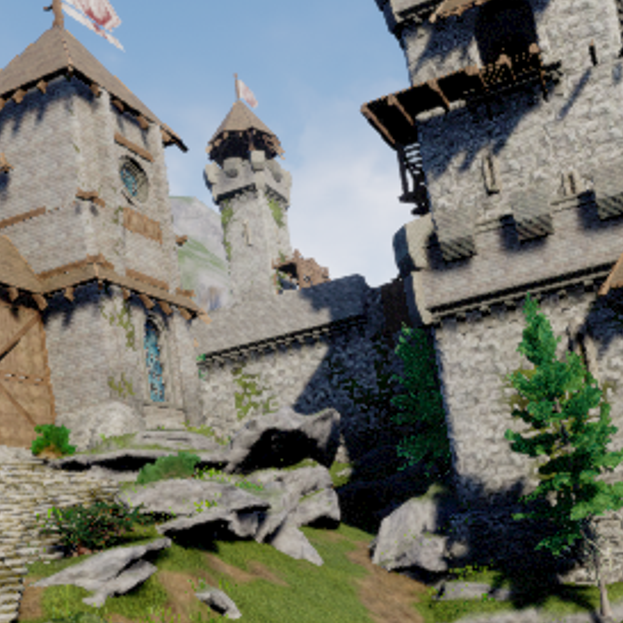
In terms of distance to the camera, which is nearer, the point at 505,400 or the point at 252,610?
the point at 252,610

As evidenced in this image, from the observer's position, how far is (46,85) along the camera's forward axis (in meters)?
36.4

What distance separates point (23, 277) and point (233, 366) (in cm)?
1731

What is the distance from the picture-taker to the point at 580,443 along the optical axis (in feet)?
70.9

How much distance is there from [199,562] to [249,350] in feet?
94.4

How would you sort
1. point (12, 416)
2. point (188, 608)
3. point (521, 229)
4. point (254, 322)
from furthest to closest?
point (254, 322) → point (12, 416) → point (521, 229) → point (188, 608)

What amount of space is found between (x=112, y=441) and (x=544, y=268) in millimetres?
17977

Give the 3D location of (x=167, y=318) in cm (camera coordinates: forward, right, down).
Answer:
(3666, -649, 62)

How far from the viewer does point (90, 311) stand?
33.2m

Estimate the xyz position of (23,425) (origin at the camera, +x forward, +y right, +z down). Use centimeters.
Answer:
(3141, -1130, 483)

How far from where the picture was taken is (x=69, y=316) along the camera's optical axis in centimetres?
3370

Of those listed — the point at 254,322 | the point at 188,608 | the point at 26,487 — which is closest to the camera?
the point at 188,608

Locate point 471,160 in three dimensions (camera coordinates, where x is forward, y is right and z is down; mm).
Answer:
(35946, 7692, -6889)

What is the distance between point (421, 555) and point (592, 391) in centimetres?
940

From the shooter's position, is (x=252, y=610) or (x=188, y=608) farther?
(x=252, y=610)

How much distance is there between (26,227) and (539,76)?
2344 centimetres

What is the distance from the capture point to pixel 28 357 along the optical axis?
32823 mm

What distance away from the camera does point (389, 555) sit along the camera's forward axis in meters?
27.3

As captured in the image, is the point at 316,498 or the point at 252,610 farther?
the point at 316,498

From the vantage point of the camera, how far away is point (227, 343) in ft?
162

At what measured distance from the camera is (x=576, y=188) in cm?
3303

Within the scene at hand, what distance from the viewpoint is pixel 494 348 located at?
27.9 meters

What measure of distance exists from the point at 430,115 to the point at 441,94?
1637 mm
